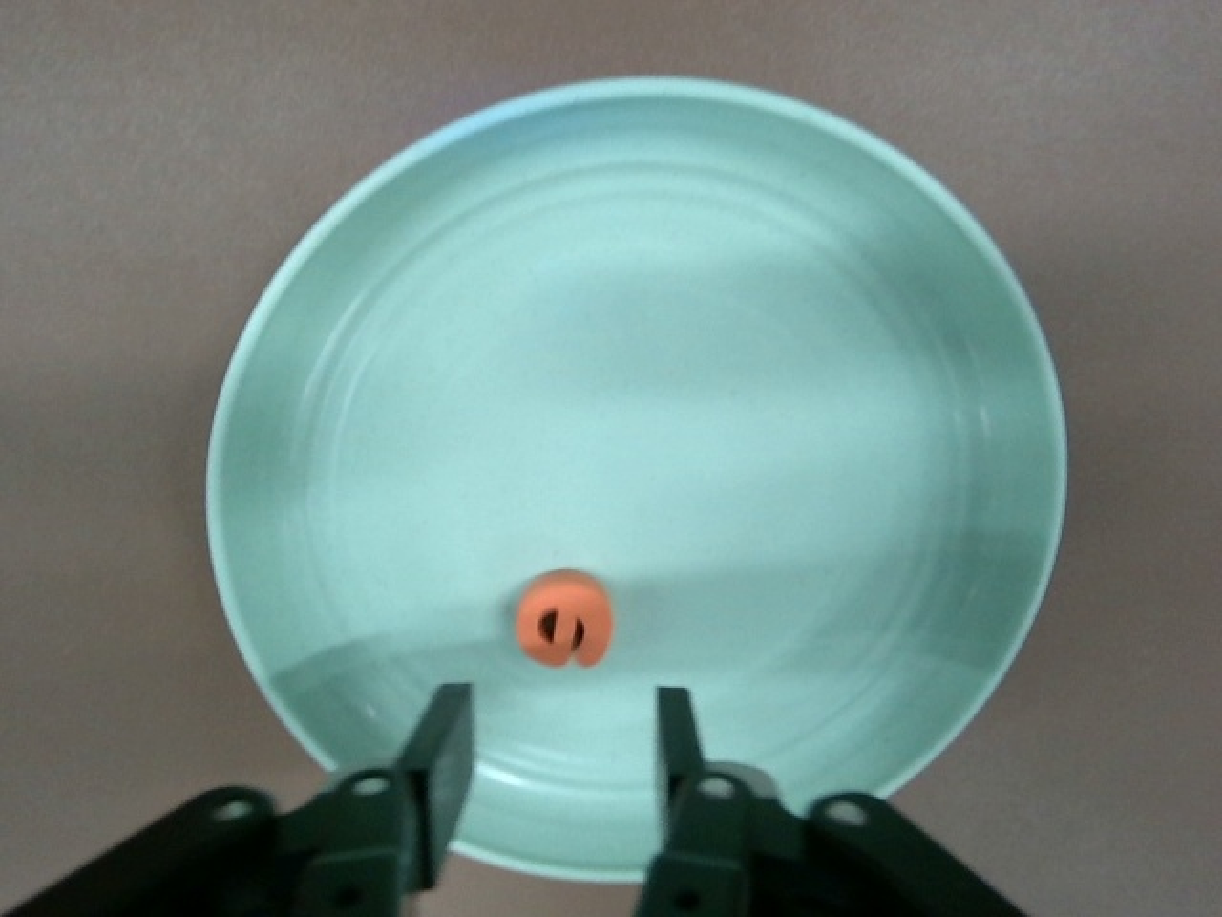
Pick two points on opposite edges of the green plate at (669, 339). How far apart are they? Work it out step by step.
Physical size ≈ 19.2 cm
Opposite edges: (226, 605), (1039, 332)
Apparent size = √((1039 − 226)² + (605 − 332)²) = 858 px
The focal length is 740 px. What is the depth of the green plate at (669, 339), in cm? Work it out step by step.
Depth = focal length × physical size / apparent size = 740 × 19.2 / 858 = 16.6 cm
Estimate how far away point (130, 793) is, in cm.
21.2
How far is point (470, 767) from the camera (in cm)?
16.1
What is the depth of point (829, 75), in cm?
16.8
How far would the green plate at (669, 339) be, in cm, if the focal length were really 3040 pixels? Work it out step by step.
Depth = focal length × physical size / apparent size = 3040 × 19.2 / 858 = 68.0 cm
